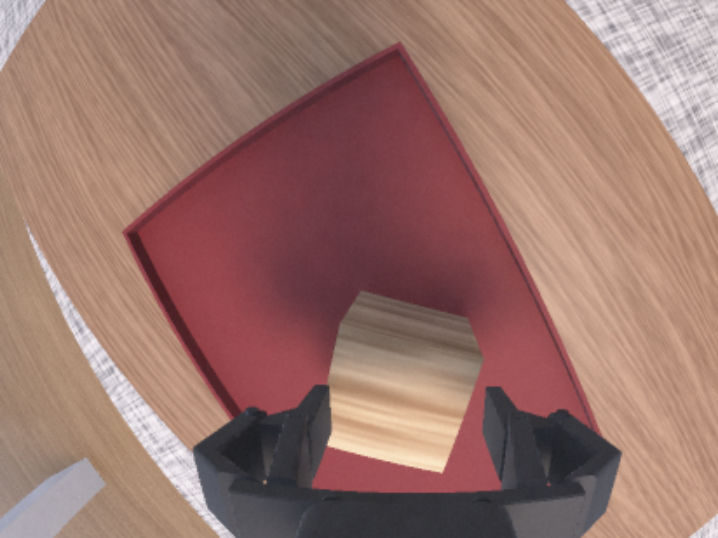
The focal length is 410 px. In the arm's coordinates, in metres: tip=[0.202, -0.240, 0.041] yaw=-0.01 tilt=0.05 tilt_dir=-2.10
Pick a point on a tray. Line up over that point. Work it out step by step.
Tray: at (338, 235)
Going straight down, the gripper lands at: (407, 408)
Offset right in the picture ~ -0.037 m
Offset up in the picture ~ 0.064 m
Picture right, in the arm's axes = (cos(yaw), sin(yaw)) = (cos(-0.01), sin(-0.01)) = (1.000, -0.010)
Picture up, in the arm's axes = (-sin(yaw), cos(yaw)) = (0.010, 1.000)
Move = offset right * picture right + offset up * picture up = -0.037 * (1.000, -0.010) + 0.064 * (0.010, 1.000) = (-0.036, 0.064) m
Target = tip + move = (0.202, -0.240) + (-0.036, 0.064) = (0.166, -0.176) m
Length of the move = sqrt((-0.036)**2 + 0.064**2) = 0.073 m
Lined up before moving (within 0.02 m)? 0.073 >= 0.02, so no
